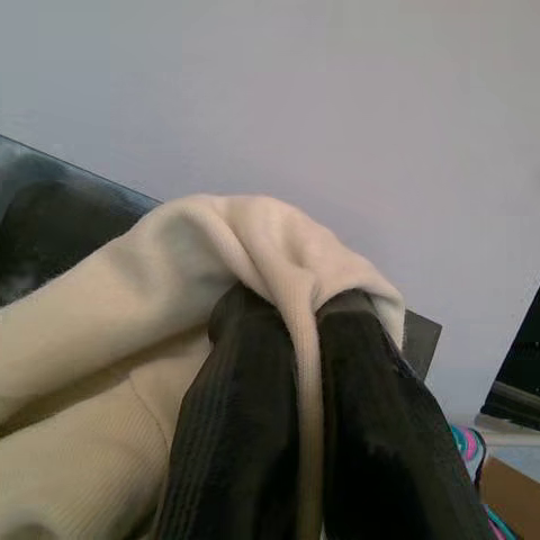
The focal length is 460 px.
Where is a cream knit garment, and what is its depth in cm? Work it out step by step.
Location: (98, 354)
Edge pixels: (149, 215), (149, 515)
Apparent size = 515 − 215 = 300 px
Real size ≈ 5.4 cm
Distance from the camera = focal length × real size / apparent size = 460 × 5.4 / 300 = 8.3 cm
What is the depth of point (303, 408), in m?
0.064
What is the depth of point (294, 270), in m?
0.077
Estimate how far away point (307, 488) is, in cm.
6.3
